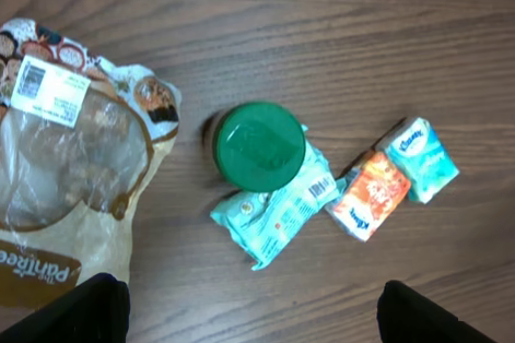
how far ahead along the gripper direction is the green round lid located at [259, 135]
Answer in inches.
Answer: 6.5 in
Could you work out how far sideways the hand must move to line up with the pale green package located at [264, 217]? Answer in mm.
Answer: 13 mm right
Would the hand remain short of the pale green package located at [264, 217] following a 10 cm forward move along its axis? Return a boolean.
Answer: true
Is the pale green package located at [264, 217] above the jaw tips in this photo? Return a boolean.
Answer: true
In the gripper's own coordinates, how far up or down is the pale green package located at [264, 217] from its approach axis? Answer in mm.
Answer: 100 mm down
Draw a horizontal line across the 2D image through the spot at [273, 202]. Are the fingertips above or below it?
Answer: below
